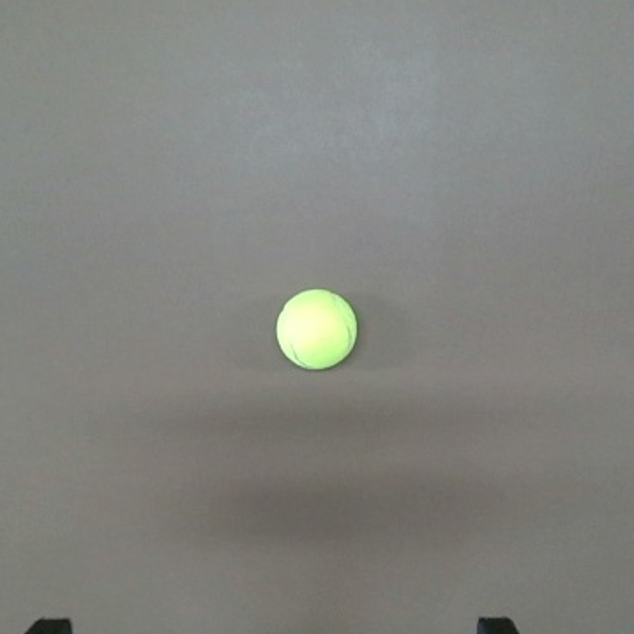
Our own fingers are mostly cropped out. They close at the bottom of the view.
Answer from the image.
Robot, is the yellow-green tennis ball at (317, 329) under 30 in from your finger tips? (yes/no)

yes

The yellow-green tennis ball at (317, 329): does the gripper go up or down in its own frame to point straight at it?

up

